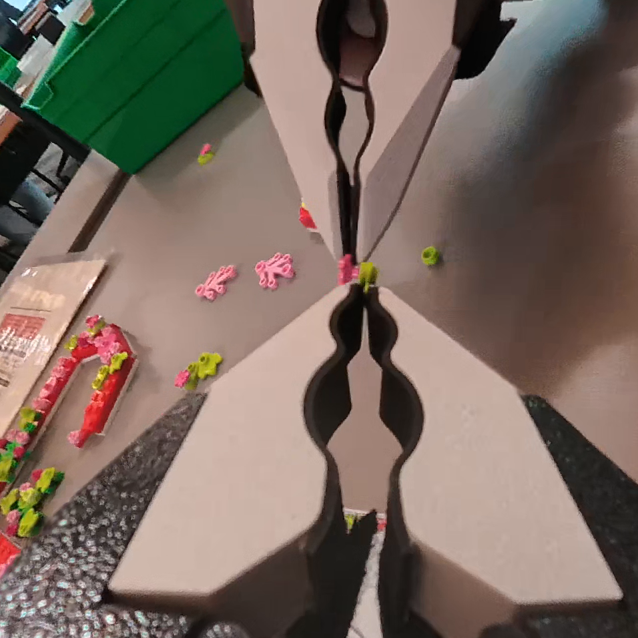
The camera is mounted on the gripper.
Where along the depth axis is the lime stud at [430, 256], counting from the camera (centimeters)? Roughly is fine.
About 22cm from the camera.
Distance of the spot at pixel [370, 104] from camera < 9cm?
no
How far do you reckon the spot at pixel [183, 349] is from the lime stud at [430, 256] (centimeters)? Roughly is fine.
Close to 16cm.
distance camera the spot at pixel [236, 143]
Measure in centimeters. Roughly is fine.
Around 43cm.
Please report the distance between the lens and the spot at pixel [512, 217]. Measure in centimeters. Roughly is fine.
It's roughly 21cm from the lens.
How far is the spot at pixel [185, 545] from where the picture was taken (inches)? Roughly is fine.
It's roughly 3in from the lens.
